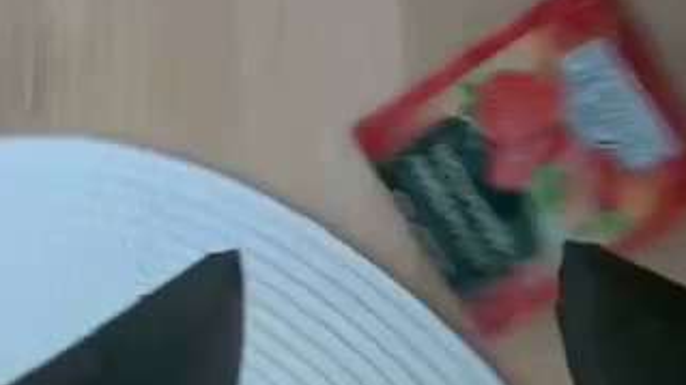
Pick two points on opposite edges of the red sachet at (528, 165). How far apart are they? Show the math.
Physical size ≈ 7.5 cm
Edge pixels: (417, 240), (664, 75)
Size in the image = √((664 - 417)² + (240 - 75)²) = 297 px
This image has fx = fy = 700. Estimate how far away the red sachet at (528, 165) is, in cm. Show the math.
Distance = focal length · physical size / size in the image = 700 · 7.5 / 297 = 17.7 cm
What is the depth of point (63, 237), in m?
0.210
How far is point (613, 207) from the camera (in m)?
0.173
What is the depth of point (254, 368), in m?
0.194
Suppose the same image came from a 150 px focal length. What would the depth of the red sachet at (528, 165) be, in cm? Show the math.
Distance = focal length · physical size / size in the image = 150 · 7.5 / 297 = 3.8 cm
